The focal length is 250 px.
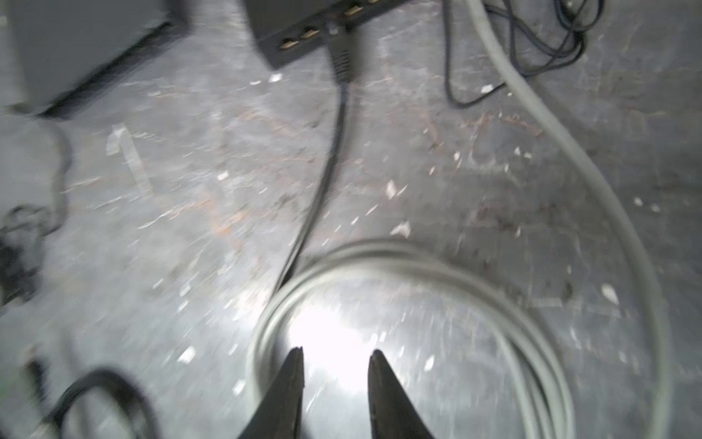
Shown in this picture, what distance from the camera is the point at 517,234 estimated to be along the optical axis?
0.140 meters

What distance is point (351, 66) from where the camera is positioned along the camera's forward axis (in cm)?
16.1

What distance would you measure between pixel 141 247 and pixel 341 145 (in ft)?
0.625

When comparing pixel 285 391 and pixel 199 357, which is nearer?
pixel 285 391

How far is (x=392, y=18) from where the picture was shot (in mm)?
154

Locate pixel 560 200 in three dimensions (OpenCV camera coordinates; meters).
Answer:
(0.123, -0.010, 0.135)

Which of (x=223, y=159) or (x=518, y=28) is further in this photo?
(x=223, y=159)

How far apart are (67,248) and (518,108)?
1.261 feet

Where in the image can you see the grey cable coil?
[379, 254]

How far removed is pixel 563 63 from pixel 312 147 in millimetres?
147

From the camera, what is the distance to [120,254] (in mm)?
219

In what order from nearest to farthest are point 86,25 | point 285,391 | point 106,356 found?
point 285,391 < point 86,25 < point 106,356

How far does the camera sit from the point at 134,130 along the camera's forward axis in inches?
8.30

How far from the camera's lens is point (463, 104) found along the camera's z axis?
14.5 centimetres

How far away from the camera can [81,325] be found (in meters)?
0.234

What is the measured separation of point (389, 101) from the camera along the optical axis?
0.511ft

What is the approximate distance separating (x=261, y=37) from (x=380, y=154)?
0.311ft

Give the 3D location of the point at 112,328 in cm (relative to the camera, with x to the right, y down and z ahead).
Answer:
(-20.4, 9.2, 22.4)
